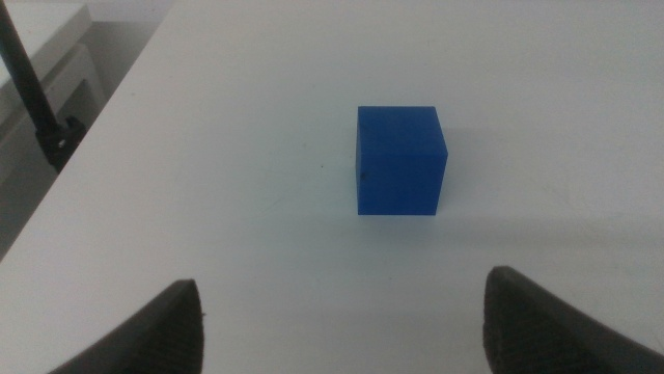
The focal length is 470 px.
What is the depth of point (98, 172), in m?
0.322
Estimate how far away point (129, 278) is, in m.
0.257
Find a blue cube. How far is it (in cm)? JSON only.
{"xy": [400, 159], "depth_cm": 25.7}
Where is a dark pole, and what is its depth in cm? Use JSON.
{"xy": [30, 94], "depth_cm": 42.5}
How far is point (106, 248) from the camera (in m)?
0.273
